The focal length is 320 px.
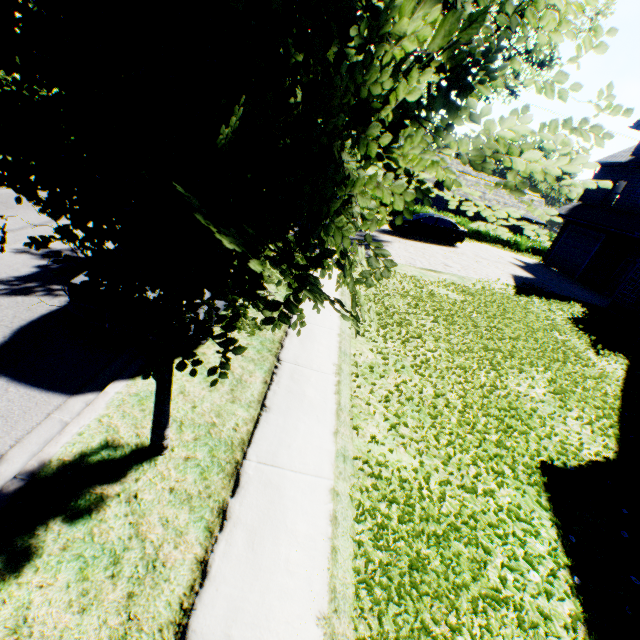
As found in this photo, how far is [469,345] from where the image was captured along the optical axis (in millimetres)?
8797

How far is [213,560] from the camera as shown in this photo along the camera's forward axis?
305 centimetres

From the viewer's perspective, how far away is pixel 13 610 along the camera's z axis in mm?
2422

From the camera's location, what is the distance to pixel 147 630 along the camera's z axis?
2523mm

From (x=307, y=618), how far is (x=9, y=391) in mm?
4424

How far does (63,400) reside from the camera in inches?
166

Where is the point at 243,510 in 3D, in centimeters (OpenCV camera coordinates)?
(-84, 209, 352)

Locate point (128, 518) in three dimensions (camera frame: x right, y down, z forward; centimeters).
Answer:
(-188, 195, 315)

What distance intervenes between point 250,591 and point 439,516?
8.15 feet

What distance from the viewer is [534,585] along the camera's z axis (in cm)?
370

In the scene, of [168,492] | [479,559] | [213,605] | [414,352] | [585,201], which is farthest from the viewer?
[585,201]

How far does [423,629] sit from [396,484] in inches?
59.7

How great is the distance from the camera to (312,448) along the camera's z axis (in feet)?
14.8

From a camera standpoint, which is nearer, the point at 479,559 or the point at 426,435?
the point at 479,559

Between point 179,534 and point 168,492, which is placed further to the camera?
point 168,492

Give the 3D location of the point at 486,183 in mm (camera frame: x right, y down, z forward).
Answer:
(18000, -14756, 34594)

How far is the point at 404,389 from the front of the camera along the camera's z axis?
6527 mm

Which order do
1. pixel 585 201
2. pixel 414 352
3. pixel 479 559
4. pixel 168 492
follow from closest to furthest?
pixel 168 492 → pixel 479 559 → pixel 414 352 → pixel 585 201

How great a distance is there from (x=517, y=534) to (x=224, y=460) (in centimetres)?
395

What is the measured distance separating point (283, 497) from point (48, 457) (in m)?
2.58

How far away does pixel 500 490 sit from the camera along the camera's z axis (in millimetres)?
4812

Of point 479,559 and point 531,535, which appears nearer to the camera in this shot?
point 479,559

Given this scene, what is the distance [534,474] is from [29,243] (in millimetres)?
6957
